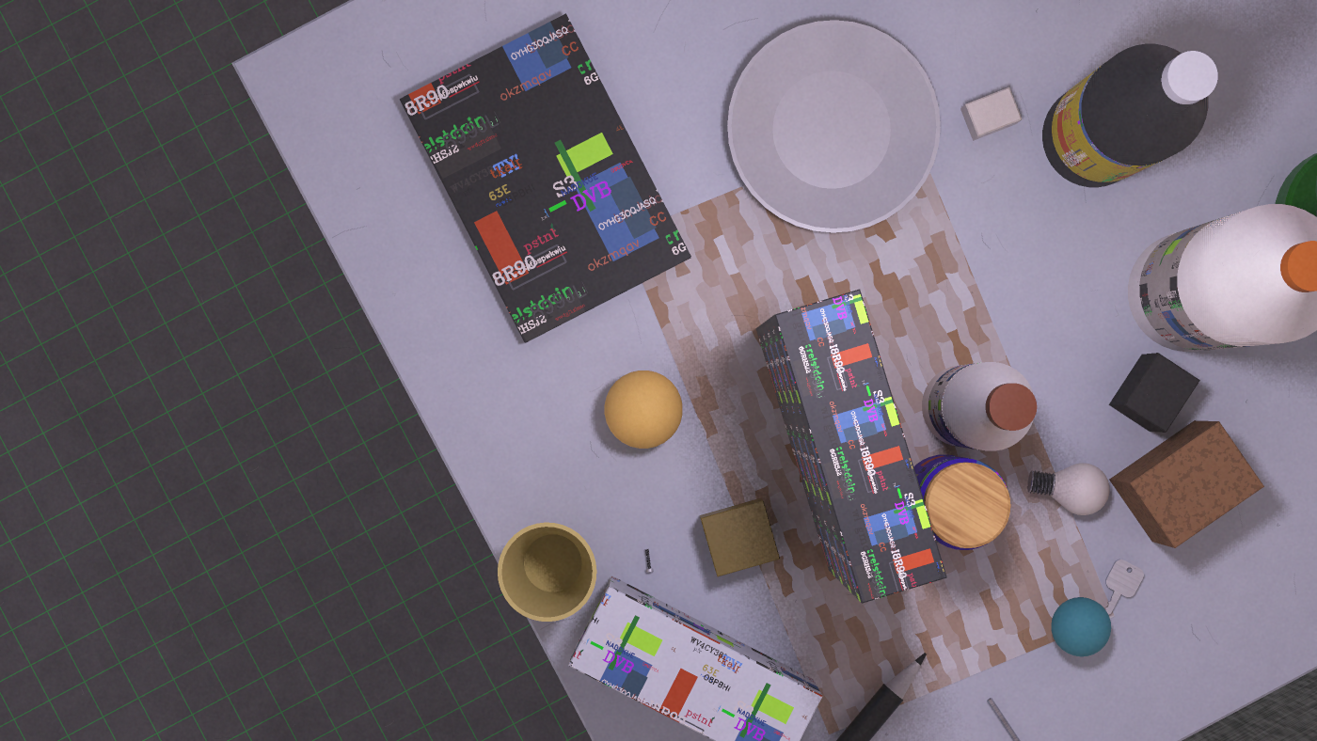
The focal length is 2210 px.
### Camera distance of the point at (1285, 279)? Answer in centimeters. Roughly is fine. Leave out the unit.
132

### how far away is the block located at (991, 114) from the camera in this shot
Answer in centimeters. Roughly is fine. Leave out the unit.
160

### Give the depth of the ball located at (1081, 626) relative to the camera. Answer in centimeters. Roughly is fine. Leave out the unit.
158

